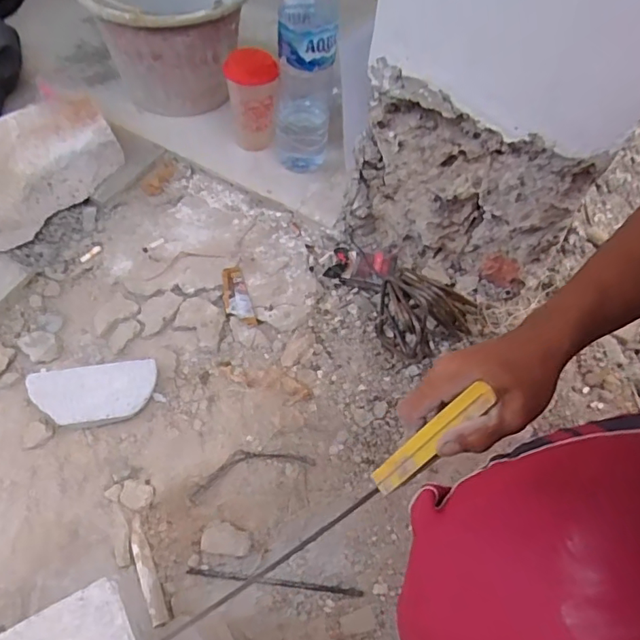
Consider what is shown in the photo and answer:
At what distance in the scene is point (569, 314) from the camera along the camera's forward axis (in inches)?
16.29

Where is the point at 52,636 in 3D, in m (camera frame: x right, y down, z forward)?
(-0.194, 0.230, 0.381)

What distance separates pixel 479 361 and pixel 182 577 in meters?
0.43

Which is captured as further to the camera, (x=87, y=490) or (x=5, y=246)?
(x=5, y=246)

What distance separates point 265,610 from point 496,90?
627 mm

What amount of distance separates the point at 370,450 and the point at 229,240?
386 millimetres

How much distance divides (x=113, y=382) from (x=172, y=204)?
1.062ft

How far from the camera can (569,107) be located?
542 millimetres

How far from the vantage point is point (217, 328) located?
73.2 centimetres

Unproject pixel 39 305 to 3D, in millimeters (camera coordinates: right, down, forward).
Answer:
(-399, -21, 744)

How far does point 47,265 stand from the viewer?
2.541ft

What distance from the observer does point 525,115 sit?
55.7 centimetres

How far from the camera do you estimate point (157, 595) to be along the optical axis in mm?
589

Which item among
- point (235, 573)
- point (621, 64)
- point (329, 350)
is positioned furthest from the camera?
point (329, 350)

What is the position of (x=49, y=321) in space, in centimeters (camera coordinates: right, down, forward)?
(-37.7, 0.1, 73.1)

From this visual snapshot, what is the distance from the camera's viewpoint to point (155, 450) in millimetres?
659

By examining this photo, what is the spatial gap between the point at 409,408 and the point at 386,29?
16.15 inches

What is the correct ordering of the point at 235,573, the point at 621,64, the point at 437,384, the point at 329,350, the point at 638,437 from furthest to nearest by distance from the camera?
the point at 329,350 > the point at 235,573 > the point at 621,64 > the point at 437,384 > the point at 638,437

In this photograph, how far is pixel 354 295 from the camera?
75.5cm

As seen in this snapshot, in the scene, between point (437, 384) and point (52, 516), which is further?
point (52, 516)

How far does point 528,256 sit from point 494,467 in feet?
1.48

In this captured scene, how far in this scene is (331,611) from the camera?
1.926 ft

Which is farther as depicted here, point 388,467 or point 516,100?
point 516,100
